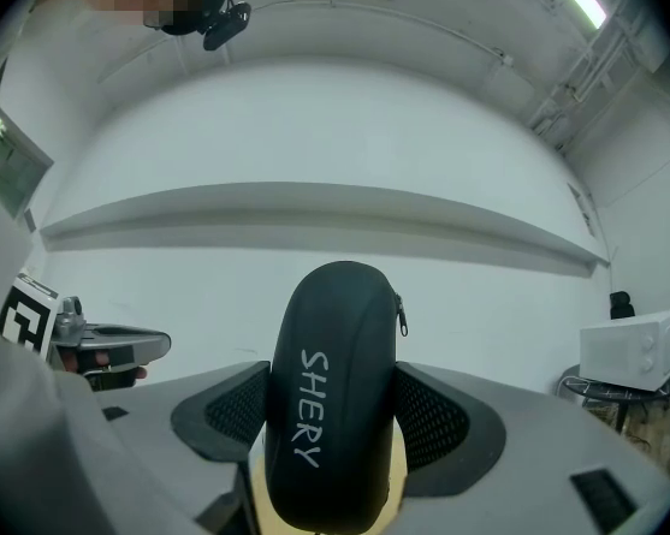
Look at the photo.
### is point <300, 135> more distant from the lens than the black zippered case at <332, 399>
[A] No
[B] Yes
B

### Work out how far point <197, 227> is from the camera's viewpoint.
[A] 0.610 metres
[B] 0.334 metres
A

### Which one is deeper in the image, point <162, 281> or point <219, 375>?
[A] point <219, 375>
[B] point <162, 281>
B

### depth of point <286, 232>
[A] 0.153 metres
[B] 0.309 metres
[C] 0.628 metres
[D] 1.274 metres
C

### Estimate the camera's range to point <187, 172>.
[A] 0.113 metres
[B] 0.054 metres
[C] 0.239 metres
[D] 0.503 metres
D

### How far into the scene is point <239, 183>, counting from the camera?
[A] 1.059 metres
[B] 0.501 metres
B

